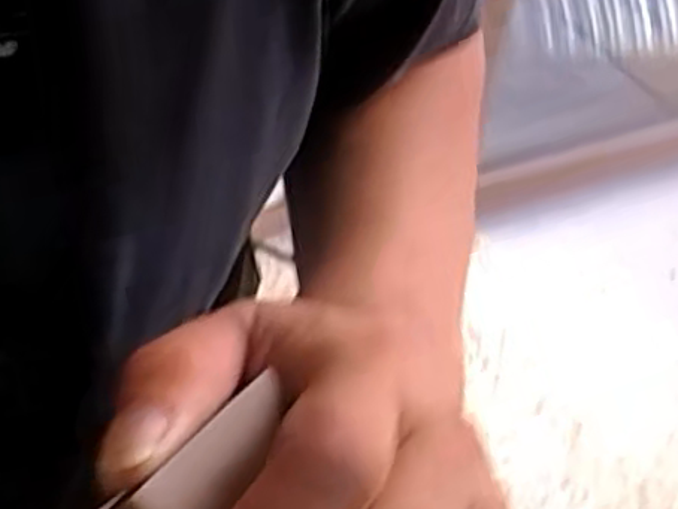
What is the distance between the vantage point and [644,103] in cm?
126.5

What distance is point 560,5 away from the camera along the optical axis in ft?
4.248

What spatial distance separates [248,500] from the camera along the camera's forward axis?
17.9 cm

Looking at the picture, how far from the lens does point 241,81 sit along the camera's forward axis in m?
0.278

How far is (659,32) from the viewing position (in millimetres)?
1290

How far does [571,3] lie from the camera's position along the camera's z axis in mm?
1295

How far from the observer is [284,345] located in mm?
226

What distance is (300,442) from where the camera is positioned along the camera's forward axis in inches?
7.10

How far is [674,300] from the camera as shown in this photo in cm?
108.0
